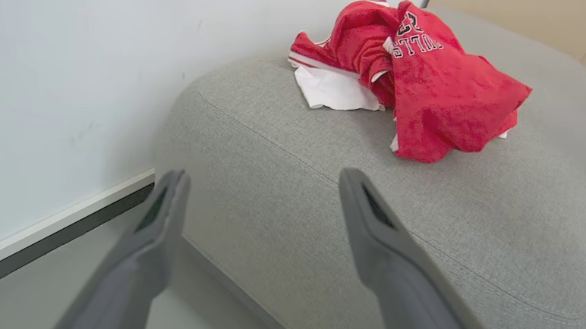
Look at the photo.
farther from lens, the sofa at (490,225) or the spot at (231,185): spot at (231,185)
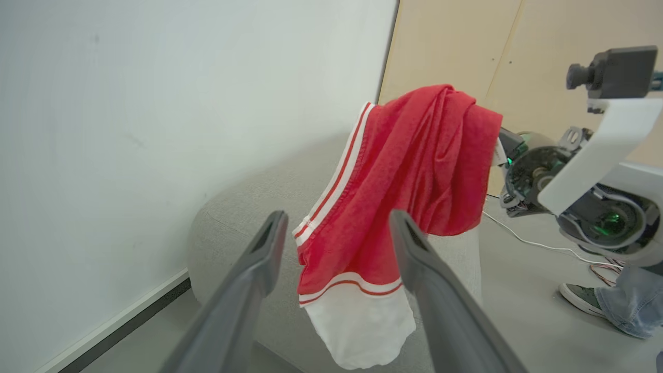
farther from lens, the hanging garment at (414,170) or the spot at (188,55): spot at (188,55)
